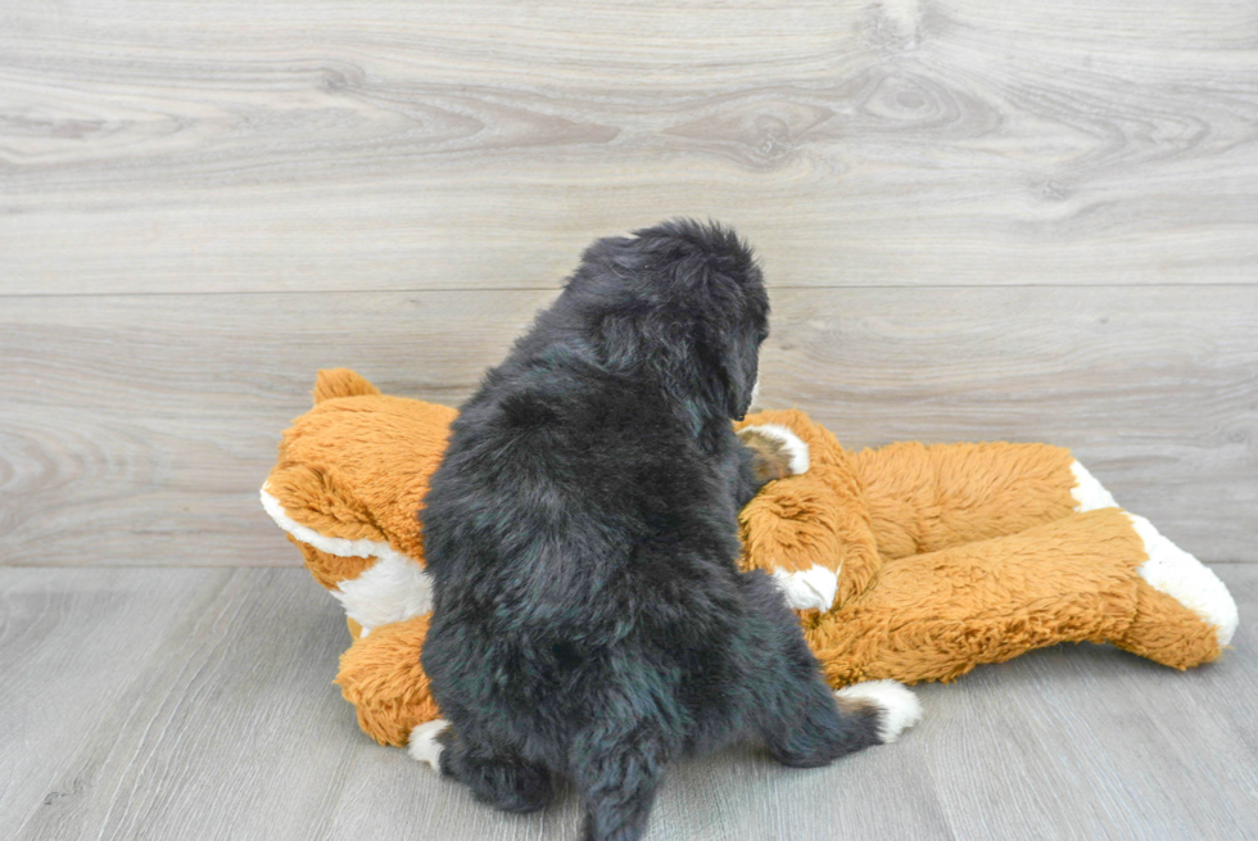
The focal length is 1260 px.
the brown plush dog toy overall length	0.580 meters.
